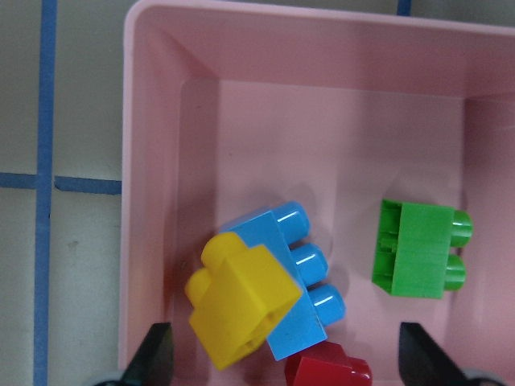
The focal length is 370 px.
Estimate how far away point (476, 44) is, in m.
0.187
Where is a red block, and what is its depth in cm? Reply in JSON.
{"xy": [331, 370], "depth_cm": 25.4}
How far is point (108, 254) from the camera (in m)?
0.270
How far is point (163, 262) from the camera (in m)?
0.237
